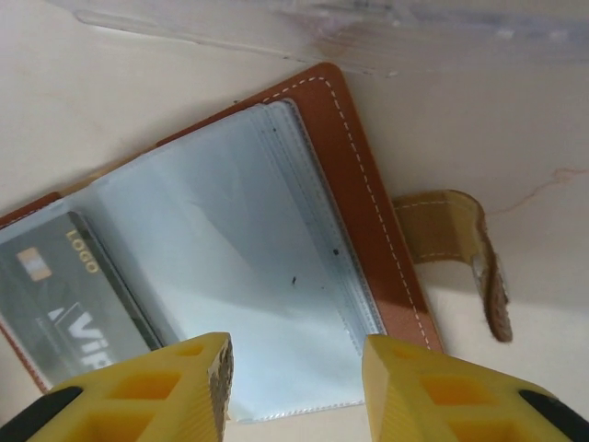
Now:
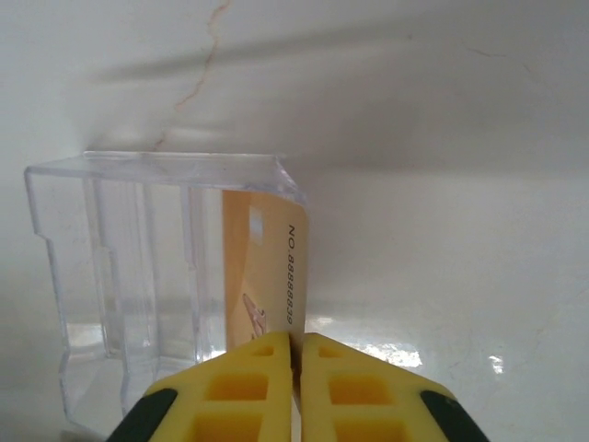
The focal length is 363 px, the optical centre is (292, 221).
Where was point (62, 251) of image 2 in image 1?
out of view
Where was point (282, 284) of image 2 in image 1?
moved
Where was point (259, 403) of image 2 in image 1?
on the gripper
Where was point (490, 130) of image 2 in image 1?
out of view
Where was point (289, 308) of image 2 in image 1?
moved
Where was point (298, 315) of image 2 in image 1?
moved
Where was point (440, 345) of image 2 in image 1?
out of view
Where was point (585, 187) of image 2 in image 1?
out of view
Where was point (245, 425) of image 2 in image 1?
on the gripper
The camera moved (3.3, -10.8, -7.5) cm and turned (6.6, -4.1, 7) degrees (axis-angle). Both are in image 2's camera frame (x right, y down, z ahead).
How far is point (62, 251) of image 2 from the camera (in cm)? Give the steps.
Same point in image 1: out of view, so can't triangulate
Depth ≈ 18.2 cm
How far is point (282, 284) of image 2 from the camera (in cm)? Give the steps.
Same point in image 1: it moved, so can't triangulate
Depth ≈ 9.3 cm
